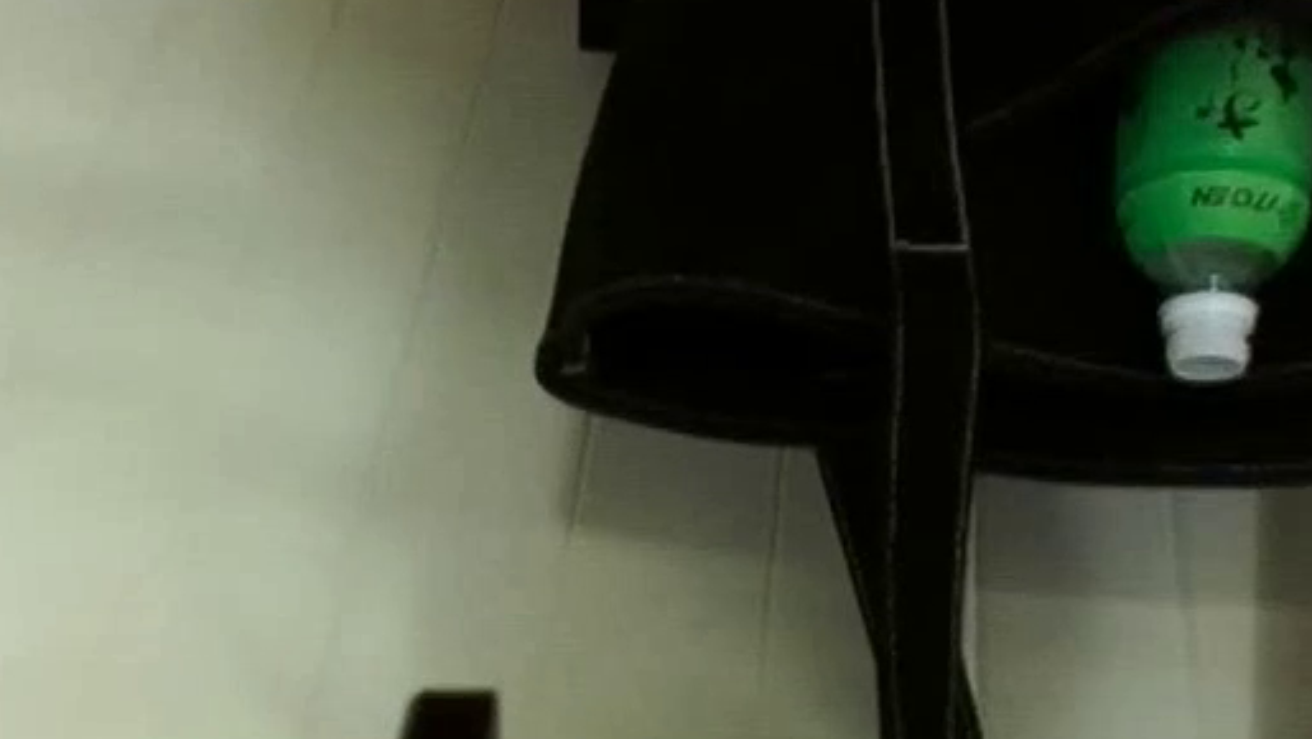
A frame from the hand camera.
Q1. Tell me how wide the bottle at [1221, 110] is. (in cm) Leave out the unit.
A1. 6.1

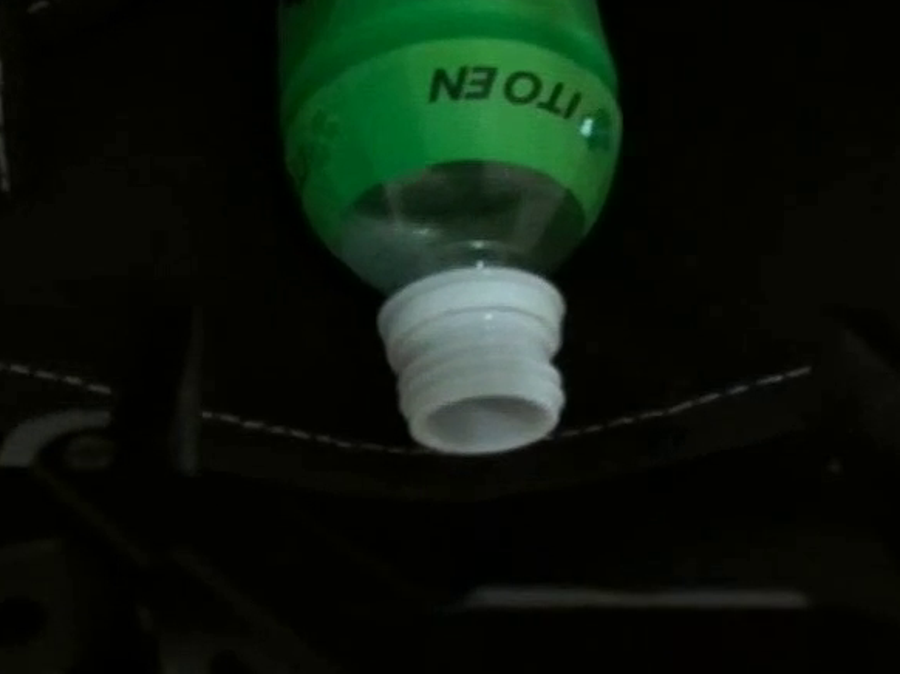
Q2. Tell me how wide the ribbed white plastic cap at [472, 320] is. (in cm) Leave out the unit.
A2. 2.7

